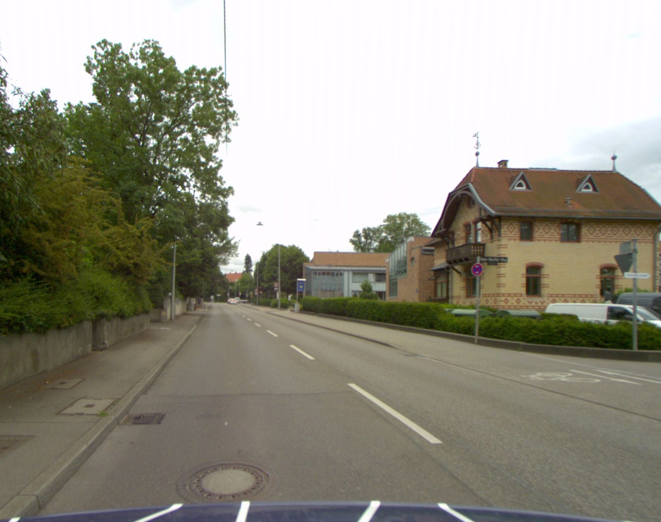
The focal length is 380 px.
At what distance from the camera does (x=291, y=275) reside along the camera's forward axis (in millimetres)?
67789

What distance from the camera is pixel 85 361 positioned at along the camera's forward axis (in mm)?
8012

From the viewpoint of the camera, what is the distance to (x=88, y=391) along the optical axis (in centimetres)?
559

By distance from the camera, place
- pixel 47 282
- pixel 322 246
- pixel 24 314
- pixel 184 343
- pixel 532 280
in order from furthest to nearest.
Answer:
pixel 322 246
pixel 532 280
pixel 184 343
pixel 47 282
pixel 24 314

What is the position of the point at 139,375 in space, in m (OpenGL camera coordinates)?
(-3.96, -2.34, -7.12)

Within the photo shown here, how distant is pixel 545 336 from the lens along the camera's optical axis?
13197 mm

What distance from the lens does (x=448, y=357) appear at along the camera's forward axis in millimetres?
10609

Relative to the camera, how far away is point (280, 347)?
1057 centimetres

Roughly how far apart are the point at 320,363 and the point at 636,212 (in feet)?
96.7

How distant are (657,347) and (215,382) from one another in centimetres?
1192

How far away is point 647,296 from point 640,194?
14.2 meters

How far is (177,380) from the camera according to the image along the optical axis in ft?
24.0

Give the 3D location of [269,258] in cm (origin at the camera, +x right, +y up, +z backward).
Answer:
(-1156, 37, -6950)

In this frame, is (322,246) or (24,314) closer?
(24,314)

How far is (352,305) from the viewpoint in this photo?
27.8 metres

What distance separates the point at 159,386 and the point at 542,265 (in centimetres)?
2746

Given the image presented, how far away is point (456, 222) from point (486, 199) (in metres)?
4.81

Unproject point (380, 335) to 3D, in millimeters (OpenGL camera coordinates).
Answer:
(1725, -2814, -14916)

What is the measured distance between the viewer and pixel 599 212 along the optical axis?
98.4 feet

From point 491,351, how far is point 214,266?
93.5 ft

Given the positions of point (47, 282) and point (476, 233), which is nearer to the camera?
point (47, 282)

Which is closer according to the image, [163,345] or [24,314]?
[24,314]

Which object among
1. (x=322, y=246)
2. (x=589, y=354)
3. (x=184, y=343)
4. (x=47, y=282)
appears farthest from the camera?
(x=322, y=246)
